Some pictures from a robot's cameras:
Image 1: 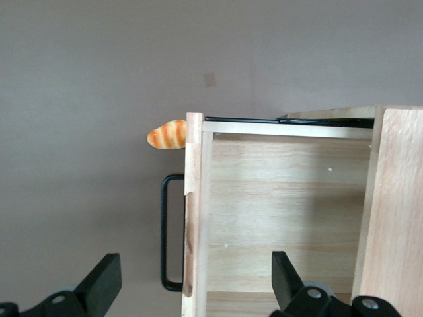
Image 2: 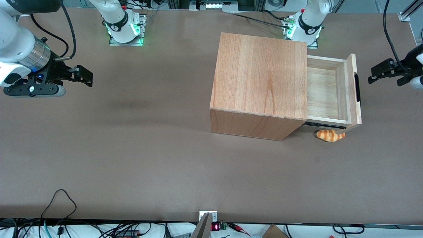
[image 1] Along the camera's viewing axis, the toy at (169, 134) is 54.9cm out.
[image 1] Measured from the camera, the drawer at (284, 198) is 39.7cm away.
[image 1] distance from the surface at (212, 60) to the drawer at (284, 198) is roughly 34.5cm
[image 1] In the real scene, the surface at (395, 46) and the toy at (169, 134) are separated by 54.1cm, point to point.
